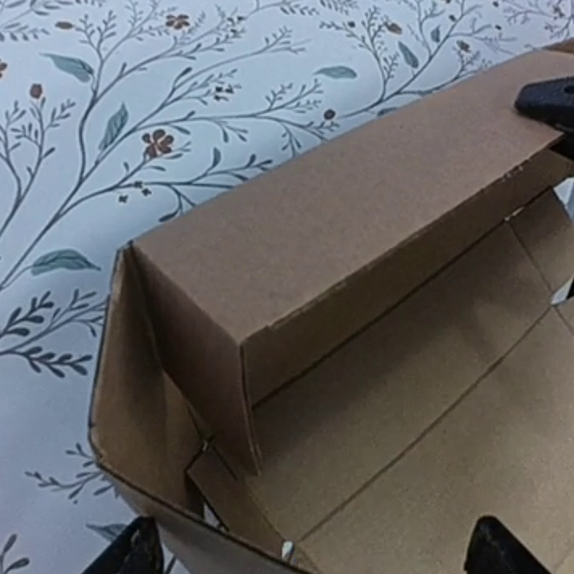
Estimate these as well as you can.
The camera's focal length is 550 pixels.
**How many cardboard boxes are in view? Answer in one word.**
One

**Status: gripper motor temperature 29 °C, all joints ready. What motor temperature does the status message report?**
29 °C

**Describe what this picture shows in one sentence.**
An open brown cardboard box lies on a pale floral-patterned cloth, with dark gripper tips at the bottom edge and a black object at the right.

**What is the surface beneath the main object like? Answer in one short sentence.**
It is a pale surface printed with branches, leaves and small flowers.

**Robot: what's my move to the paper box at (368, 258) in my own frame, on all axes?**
Travel 1.0 cm to the right, 4.3 cm up and 3.6 cm forward.

